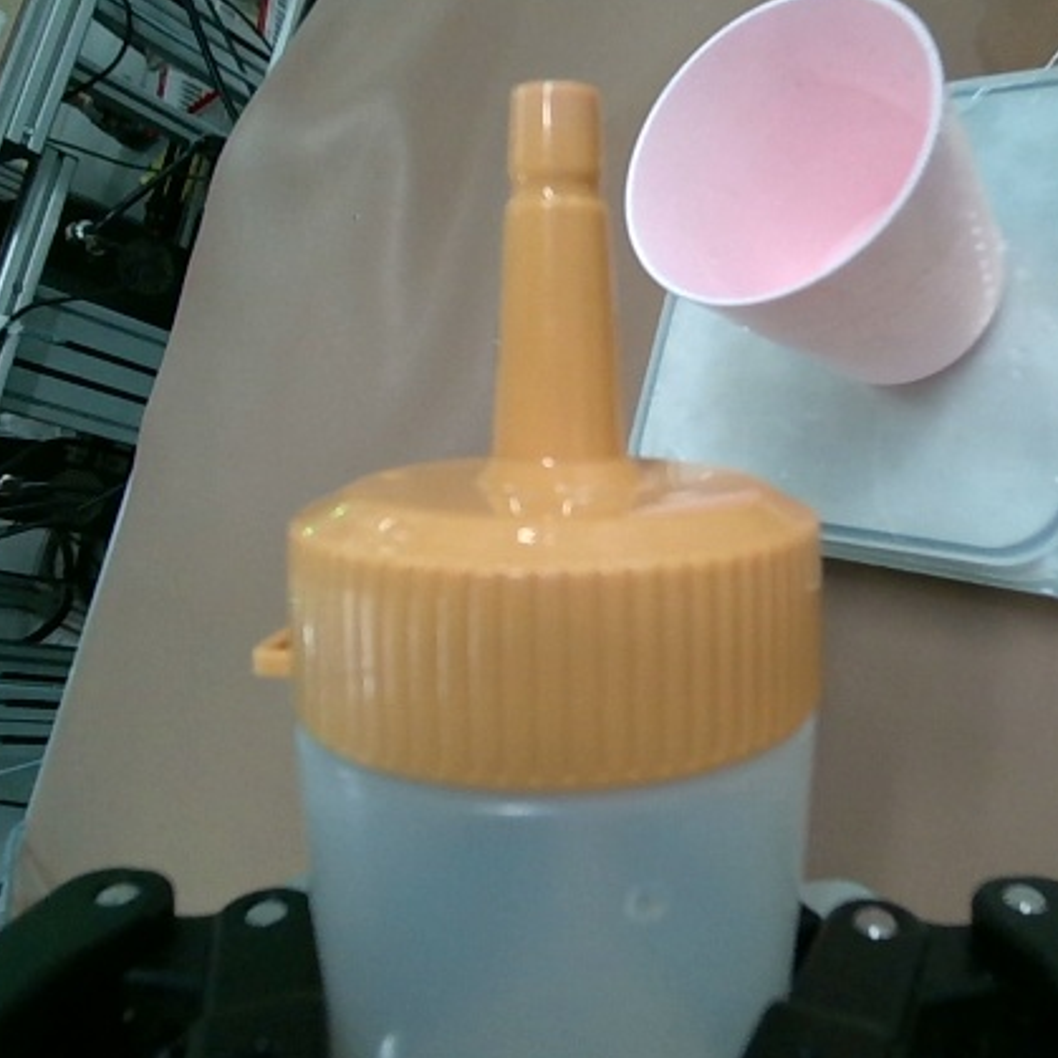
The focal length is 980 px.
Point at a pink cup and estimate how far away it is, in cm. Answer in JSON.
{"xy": [804, 188], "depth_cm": 26.7}
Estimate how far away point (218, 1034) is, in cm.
8.7
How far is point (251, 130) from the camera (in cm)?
61.1
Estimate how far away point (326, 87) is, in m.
0.576
